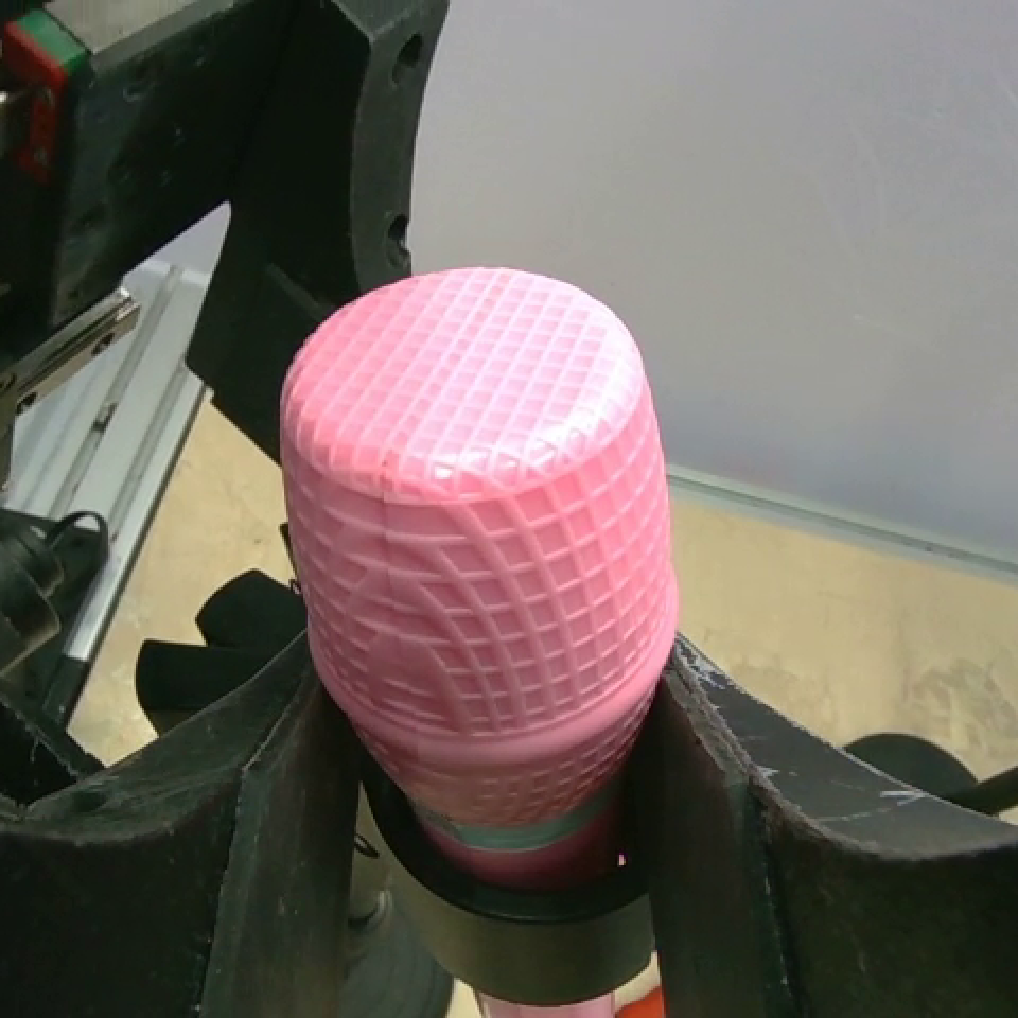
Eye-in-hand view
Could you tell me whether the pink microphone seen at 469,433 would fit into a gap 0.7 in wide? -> No
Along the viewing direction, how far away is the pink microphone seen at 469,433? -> From the viewpoint of this photo, the pink microphone seen at 469,433 is 8.1 cm away.
